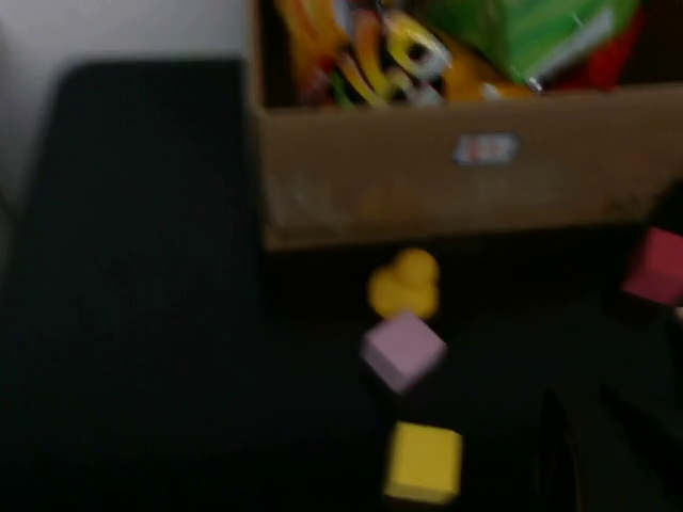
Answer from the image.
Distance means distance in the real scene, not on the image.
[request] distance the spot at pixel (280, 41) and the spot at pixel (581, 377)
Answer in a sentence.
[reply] Between the spot at pixel (280, 41) and the spot at pixel (581, 377), the distance is 32.2 centimeters.
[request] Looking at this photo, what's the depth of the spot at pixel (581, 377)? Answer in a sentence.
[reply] The camera is separated from the spot at pixel (581, 377) by 44.8 centimeters.
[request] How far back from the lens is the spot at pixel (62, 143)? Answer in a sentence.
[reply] The camera sees the spot at pixel (62, 143) at a depth of 55.0 centimeters.
